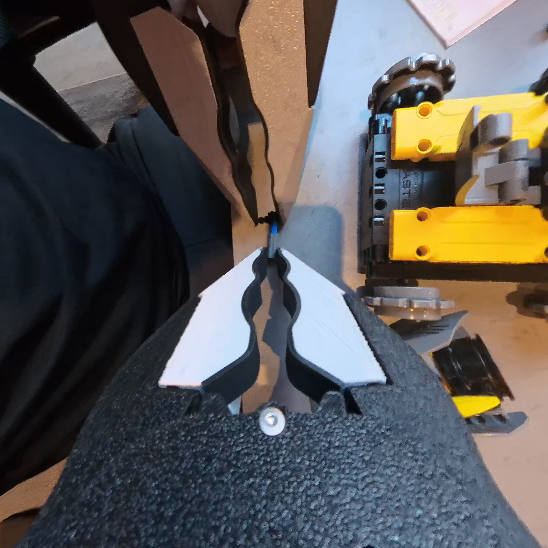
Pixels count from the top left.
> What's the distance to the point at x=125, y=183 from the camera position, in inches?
From the viewpoint of this photo, the point at x=125, y=183 is 9 in away.
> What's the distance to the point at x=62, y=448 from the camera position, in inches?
From the viewpoint of this photo, the point at x=62, y=448 is 8 in away.
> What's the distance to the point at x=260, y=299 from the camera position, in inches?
From the viewpoint of this photo, the point at x=260, y=299 is 5 in away.
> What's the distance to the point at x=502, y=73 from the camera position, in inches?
From the viewpoint of this photo, the point at x=502, y=73 is 5 in away.
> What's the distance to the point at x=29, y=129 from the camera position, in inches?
From the viewpoint of this photo, the point at x=29, y=129 is 7 in away.
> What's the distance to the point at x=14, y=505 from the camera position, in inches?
From the viewpoint of this photo, the point at x=14, y=505 is 10 in away.
